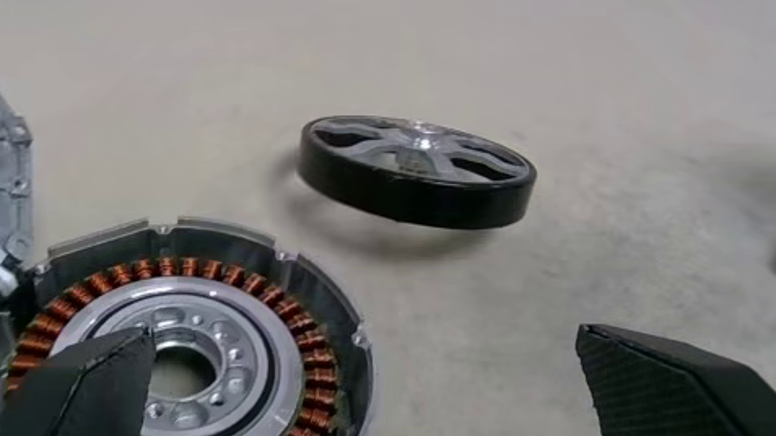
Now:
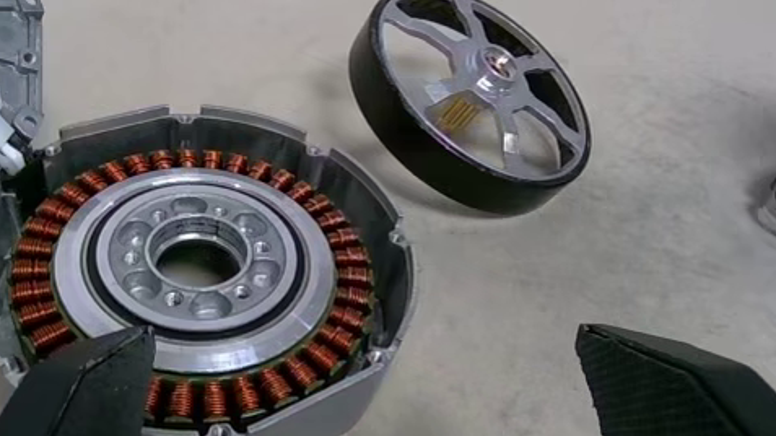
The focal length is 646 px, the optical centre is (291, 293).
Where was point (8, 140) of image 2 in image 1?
[2, 264]
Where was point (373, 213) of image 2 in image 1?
[338, 314]
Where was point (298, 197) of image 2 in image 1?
[269, 301]
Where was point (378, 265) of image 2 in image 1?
[343, 363]
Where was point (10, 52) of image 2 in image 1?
[2, 180]
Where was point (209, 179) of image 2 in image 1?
[186, 288]
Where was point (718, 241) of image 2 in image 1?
[666, 311]
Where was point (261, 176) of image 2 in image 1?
[234, 281]
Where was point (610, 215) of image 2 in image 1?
[565, 291]
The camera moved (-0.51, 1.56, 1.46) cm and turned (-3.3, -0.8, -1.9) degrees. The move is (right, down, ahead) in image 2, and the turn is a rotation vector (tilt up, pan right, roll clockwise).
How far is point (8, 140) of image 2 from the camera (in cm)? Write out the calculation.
In image 1: (2, 264)
Lens distortion: small
Without the rotation = (2, 264) rotated by (3.3, 0.8, 1.9) degrees = (13, 217)
Disparity in y = 217 - 140 = 77 px
Pixels from centre = 217 - 293 = -76 px
Depth = (focal length * move down - pixels from centre * move ahead) / disparity = (646 * 1.56 - (-76) * 1.46) / 77 = (1007.76 - (-110.96)) / 77 = 1118.72 / 77 = 14.5 cm
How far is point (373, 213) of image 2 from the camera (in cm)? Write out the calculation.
In image 1: (338, 314)
Lens distortion: small
Without the rotation = (338, 314) rotated by (3.3, 0.8, 1.9) degrees = (347, 278)
Disparity in y = 278 - 213 = 65 px
Pixels from centre = 278 - 293 = -15 px
Depth = (focal length * move down - pixels from centre * move ahead) / disparity = (646 * 1.56 - (-15) * 1.46) / 65 = (1007.76 - (-21.9)) / 65 = 1029.66 / 65 = 15.8 cm
